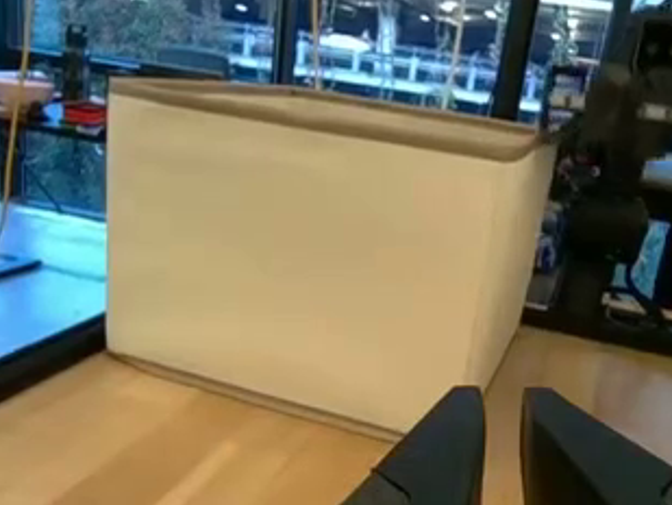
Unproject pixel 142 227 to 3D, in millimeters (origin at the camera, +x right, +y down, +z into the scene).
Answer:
(-140, -17, 539)

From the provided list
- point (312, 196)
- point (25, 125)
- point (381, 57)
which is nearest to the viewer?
point (312, 196)

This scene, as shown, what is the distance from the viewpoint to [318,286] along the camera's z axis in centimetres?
49.4

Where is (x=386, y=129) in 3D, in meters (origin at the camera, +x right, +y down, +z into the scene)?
(0.033, -0.077, 0.449)

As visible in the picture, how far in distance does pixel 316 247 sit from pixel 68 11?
3592mm

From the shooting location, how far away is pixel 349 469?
44.4 cm

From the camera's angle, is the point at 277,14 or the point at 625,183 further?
the point at 277,14

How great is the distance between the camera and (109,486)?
0.405 metres

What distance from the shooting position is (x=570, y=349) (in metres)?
0.694

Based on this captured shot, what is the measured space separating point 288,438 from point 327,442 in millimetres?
26

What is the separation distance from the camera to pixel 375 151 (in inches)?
17.85

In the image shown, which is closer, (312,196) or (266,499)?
(266,499)

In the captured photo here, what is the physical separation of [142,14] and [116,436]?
3.423 meters

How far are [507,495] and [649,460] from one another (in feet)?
1.263

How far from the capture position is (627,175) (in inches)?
25.42

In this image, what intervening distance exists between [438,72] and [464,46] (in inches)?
6.43

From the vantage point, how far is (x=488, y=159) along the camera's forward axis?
42.9 cm

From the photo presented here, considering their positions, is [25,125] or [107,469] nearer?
[107,469]

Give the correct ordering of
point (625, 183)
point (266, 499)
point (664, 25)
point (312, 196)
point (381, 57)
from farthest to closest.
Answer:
point (381, 57)
point (625, 183)
point (664, 25)
point (312, 196)
point (266, 499)

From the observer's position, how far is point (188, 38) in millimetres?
3516

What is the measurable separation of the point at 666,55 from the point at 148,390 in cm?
48.4

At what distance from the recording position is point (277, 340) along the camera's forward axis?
51.8 centimetres

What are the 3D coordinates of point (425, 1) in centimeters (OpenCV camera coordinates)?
(40.5, -111.3, 317.3)
